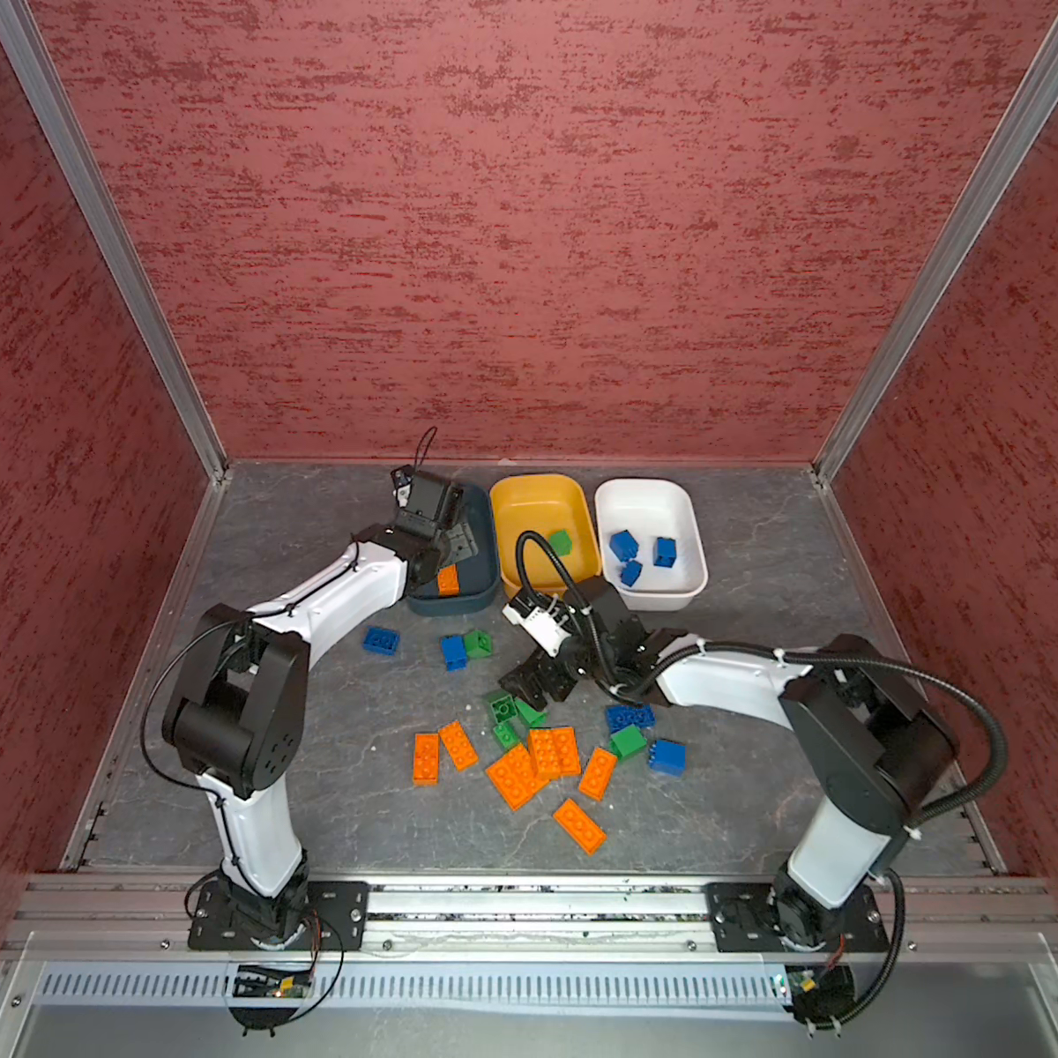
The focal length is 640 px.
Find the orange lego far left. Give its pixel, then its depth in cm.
(425, 765), 86.5 cm
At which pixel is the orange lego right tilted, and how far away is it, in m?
(598, 773), 0.866 m
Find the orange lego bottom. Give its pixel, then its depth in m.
(584, 831), 0.818 m
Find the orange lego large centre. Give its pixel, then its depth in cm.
(516, 777), 86.3 cm
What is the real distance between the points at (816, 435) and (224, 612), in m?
1.12
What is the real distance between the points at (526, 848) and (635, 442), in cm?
74.4
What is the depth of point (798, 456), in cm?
127.0
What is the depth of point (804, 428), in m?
1.21
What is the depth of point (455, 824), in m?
0.83
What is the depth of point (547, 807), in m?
0.84
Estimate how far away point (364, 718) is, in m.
0.92
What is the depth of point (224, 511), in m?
1.18
